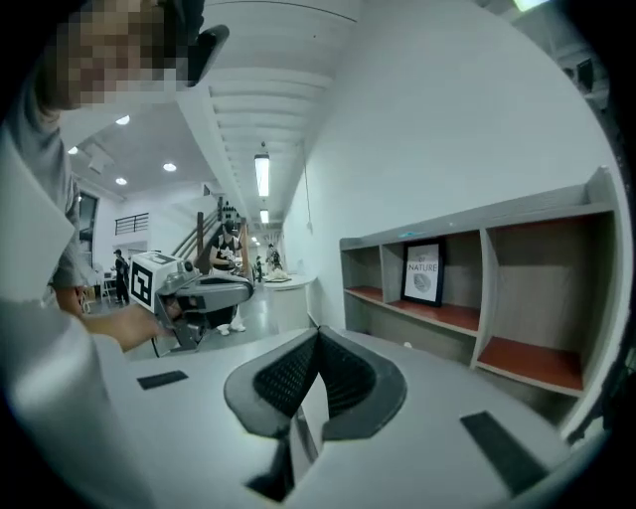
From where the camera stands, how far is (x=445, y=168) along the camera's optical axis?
33.4cm

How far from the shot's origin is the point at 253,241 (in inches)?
170.28

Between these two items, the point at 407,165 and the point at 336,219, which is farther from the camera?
the point at 336,219

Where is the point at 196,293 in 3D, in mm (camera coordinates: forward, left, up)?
(155, 154, -50)

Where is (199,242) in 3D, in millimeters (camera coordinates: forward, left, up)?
(3649, 3434, 328)

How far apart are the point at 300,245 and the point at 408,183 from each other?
6.479ft

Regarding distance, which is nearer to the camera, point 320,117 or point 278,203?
point 320,117

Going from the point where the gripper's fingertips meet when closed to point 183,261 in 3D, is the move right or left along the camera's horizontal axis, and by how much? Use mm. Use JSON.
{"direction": "left", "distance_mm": 206}

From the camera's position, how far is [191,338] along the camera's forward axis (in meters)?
0.161

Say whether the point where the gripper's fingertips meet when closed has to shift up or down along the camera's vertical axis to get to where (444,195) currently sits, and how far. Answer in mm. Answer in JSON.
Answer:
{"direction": "up", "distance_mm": 227}

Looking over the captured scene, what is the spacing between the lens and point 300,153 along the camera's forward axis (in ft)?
6.447

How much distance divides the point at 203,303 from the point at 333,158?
1.219 m

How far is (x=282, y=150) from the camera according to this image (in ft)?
6.665

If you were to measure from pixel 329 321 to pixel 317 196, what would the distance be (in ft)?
4.106

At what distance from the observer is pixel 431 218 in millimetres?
413

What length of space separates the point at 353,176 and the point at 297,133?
156.1 cm

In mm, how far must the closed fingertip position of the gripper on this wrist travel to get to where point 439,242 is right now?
477

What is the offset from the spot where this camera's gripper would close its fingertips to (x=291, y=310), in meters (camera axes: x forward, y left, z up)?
(1.135, 0.230, -0.440)

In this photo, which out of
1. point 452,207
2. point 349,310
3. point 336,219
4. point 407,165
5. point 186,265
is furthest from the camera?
point 336,219

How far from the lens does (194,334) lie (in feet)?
0.537

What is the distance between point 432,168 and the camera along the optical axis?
375mm

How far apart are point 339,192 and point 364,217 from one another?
13.73 inches

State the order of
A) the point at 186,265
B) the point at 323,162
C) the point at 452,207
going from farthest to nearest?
the point at 323,162
the point at 452,207
the point at 186,265

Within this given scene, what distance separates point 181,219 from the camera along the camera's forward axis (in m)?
3.192

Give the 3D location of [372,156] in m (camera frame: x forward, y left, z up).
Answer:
(0.645, -0.261, 0.477)

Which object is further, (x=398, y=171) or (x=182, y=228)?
(x=182, y=228)

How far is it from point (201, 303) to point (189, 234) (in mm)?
4667
